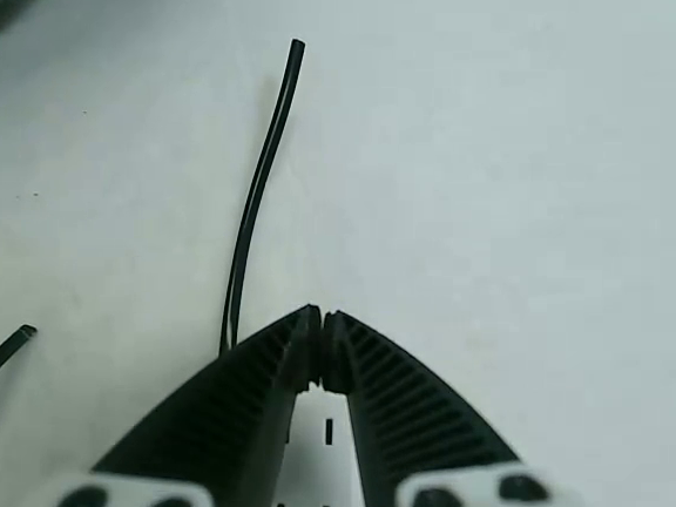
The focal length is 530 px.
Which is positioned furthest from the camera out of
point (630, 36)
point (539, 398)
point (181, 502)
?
point (630, 36)

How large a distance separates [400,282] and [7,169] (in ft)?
0.53

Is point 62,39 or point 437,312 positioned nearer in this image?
point 437,312

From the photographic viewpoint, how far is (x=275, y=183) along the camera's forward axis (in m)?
0.20

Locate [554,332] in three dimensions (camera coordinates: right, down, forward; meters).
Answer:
(0.070, 0.026, 0.175)

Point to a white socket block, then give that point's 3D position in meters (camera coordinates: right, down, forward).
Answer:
(310, 468), at (-0.008, 0.065, 0.162)

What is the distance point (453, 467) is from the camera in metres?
0.09

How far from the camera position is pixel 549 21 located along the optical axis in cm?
21.7

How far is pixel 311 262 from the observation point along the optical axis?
0.601 ft

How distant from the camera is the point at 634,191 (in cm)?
19.1

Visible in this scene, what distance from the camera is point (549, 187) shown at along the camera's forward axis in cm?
19.2

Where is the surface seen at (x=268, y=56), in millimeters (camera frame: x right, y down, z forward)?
(-28, -80, 217)

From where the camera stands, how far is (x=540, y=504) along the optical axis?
75 mm

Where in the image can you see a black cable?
(255,198)

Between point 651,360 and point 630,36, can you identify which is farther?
point 630,36

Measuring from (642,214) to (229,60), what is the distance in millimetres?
167

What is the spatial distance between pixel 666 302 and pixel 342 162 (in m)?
0.12

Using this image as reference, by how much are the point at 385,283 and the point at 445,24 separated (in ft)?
0.37

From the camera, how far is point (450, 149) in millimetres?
196
